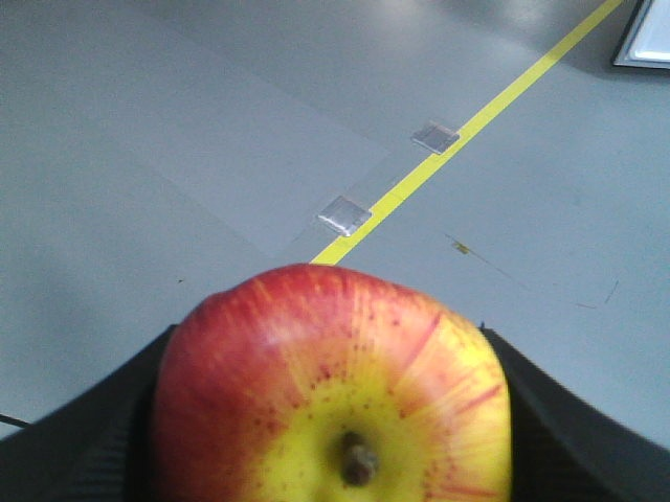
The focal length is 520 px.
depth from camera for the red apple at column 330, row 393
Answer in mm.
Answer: 87 mm
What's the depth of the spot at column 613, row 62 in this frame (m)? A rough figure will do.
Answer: 1.84 m
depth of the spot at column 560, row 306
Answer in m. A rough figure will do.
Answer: 1.28 m
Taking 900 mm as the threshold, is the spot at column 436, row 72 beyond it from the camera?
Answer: yep
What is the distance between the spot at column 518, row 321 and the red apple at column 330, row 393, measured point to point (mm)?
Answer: 1264 mm
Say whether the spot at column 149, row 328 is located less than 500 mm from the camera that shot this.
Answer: nope
